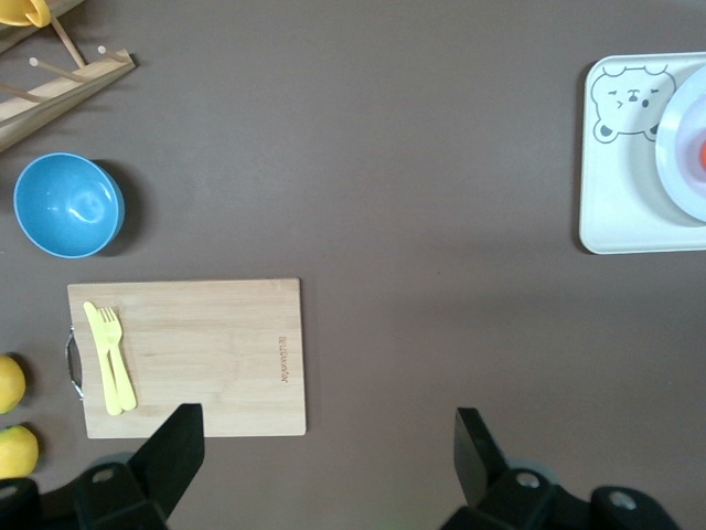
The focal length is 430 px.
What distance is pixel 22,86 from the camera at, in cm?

Approximately 57.2 cm.

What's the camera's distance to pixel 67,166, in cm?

Approximately 55.8 cm.

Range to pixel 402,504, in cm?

Approximately 67.1 cm.

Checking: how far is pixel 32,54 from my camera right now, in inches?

Approximately 22.3 in.

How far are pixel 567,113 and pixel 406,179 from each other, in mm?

Approximately 240 mm.

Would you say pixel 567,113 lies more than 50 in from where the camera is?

No.

